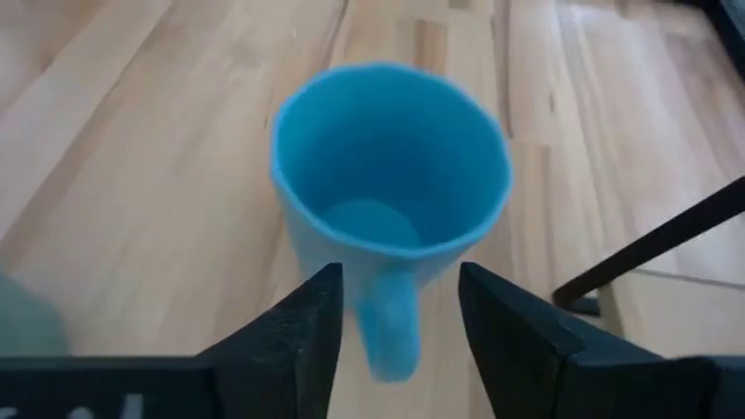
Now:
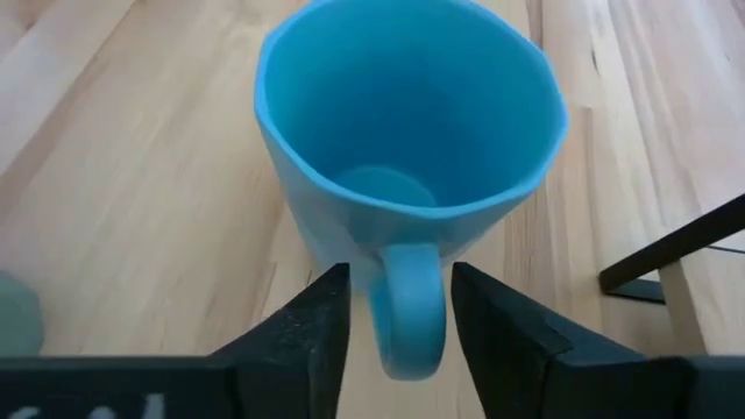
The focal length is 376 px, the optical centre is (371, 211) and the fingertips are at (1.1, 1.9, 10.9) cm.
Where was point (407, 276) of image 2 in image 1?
[393, 300]
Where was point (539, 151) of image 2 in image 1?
[492, 200]
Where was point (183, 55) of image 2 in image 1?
[189, 94]
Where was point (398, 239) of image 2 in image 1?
[383, 272]
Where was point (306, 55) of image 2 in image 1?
[311, 120]
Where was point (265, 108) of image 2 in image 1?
[277, 165]
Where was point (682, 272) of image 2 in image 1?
[613, 292]
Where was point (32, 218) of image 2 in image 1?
[56, 243]
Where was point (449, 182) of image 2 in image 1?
[426, 216]
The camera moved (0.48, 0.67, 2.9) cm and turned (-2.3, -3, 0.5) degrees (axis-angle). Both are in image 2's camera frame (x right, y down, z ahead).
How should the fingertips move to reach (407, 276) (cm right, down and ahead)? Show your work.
In image 1: (393, 300)
Lens distortion: small
Corrected for the turn = (393, 300) rotated by (2.3, 3, -0.5) degrees = (413, 284)
Parallax in y = 284 - 276 = 8 px, too small to triangulate
Estimated depth ≈ 8.8 cm
Right of the camera = (x - centre x) * depth / focal length = (407 - 371) * 8.8 / 376 = 0.8 cm
Down from the camera = (y - centre y) * depth / focal length = (276 - 211) * 8.8 / 376 = 1.5 cm
From the fingertips = (right, down, depth) - fingertips = (0.8, 1.5, 8.8) - (1.1, 1.9, 10.9) = (-0.3, -0.4, -2.1) cm
Between the fingers? maybe
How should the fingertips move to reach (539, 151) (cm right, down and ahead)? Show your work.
In image 1: (492, 200)
Lens distortion: small
Corrected for the turn = (492, 200) rotated by (2.3, 3, -0.5) degrees = (514, 183)
Parallax in y = 183 - 151 = 32 px
Pixels from centre = 183 - 211 = -28 px
Depth = (focal length * move down - pixels from centre * move ahead) / parallax = (376 * 0.67 - (-28) * 2.9) / 32 = (251.92 - (-81.2)) / 32 = 333.12 / 32 = 10.4 cm
Right of the camera = (x - centre x) * depth / focal length = (539 - 371) * 10.4 / 376 = 4.6 cm
Down from the camera = (y - centre y) * depth / focal length = (151 - 211) * 10.4 / 376 = -1.7 cm
From the fingertips = (right, down, depth) - fingertips = (4.6, -1.7, 10.4) - (1.1, 1.9, 10.9) = (3.5, -3.6, -0.5) cm
Between the fingers? no
